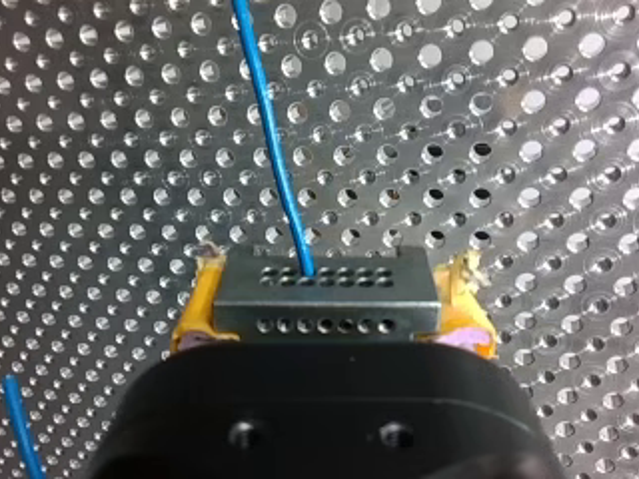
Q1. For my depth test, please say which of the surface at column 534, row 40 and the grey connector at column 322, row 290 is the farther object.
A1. The surface at column 534, row 40 lies farther out.

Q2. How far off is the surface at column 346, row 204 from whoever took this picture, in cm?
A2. The depth is 28.2 cm.

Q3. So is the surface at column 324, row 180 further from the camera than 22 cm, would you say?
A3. Yep

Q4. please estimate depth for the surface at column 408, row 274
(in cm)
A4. 12.3 cm from the camera.

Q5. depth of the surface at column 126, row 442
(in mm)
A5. Roughly 71 mm from the viewpoint.

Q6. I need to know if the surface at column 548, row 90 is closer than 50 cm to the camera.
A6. Yep

